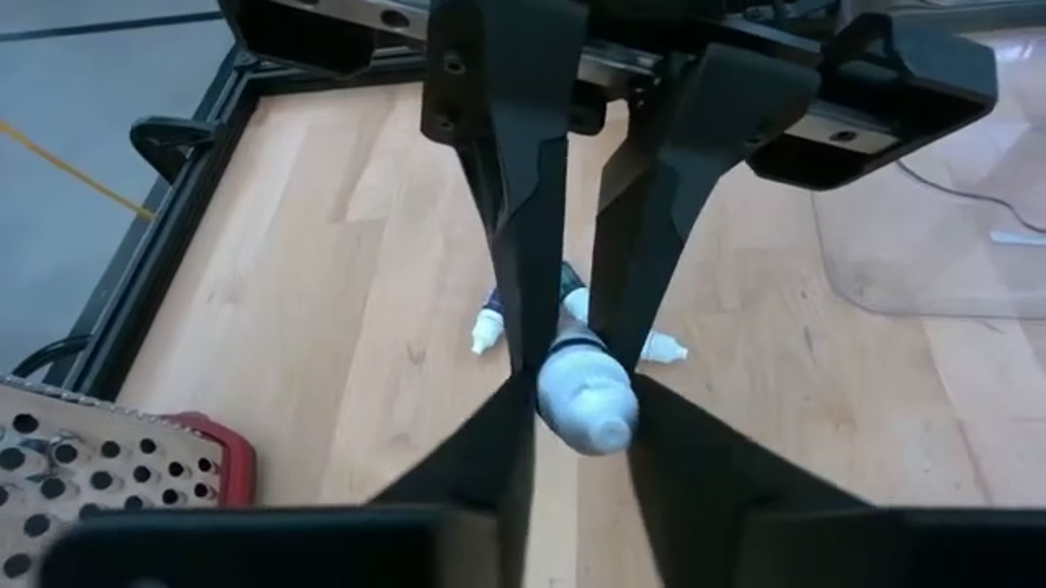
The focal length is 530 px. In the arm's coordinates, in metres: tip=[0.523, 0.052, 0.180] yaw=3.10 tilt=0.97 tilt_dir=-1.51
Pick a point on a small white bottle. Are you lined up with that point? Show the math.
Small white bottle: at (584, 400)
Going straight down, the gripper lands at: (604, 549)
Gap right in the picture ≈ 0.002 m
Gap up in the picture ≈ -0.009 m (as if seen from straight overhead; perspective puts the point's pixel above the landing spot)
Picture right, in the arm's axes = (cos(yaw), sin(yaw)) = (cos(3.10), sin(3.10)) = (-0.999, 0.042)
Picture up, in the arm's axes = (-sin(yaw), cos(yaw)) = (-0.042, -0.999)
Move = gap right × picture right + gap up × picture up = 0.002 × (-0.999, 0.042) + (-0.009) × (-0.042, -0.999) = (-0.002, 0.009) m
Goal = tip + move = (0.523, 0.052) + (-0.002, 0.009) = (0.521, 0.061) m
Distance to move = √((-0.002)² + 0.009²) = 0.009 m
Lined up (within 0.02 m)? 0.009 < 0.02, so yes
